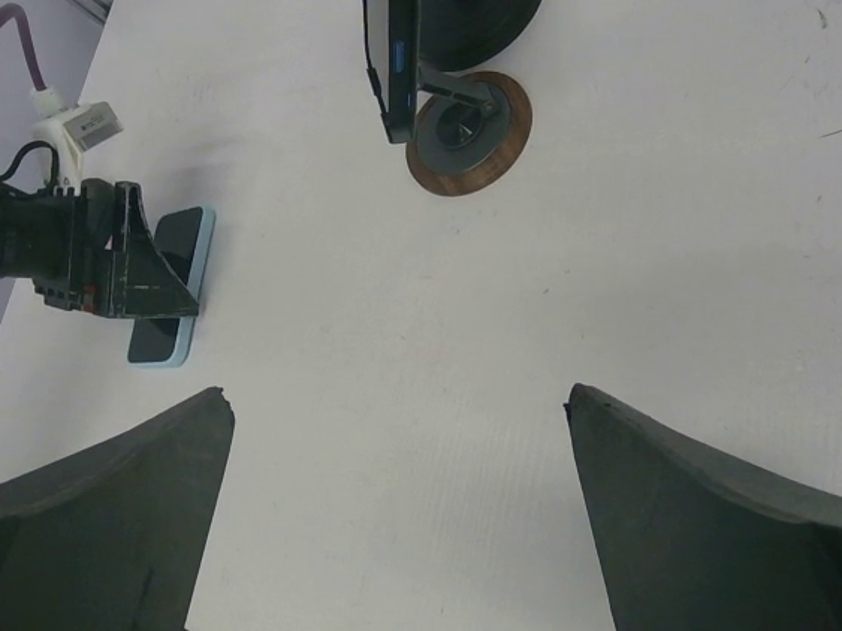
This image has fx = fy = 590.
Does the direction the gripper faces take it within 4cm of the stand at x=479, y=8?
No
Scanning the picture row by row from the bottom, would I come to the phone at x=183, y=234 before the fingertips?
No.
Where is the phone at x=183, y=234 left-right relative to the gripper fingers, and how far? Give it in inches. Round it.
8in left.
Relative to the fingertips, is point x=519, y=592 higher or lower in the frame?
In the frame, point x=519, y=592 appears lower than the fingertips.
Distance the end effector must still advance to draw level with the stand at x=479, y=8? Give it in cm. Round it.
35cm along the approach axis.
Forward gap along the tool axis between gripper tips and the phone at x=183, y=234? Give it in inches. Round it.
Roughly 13in ahead of the tips.
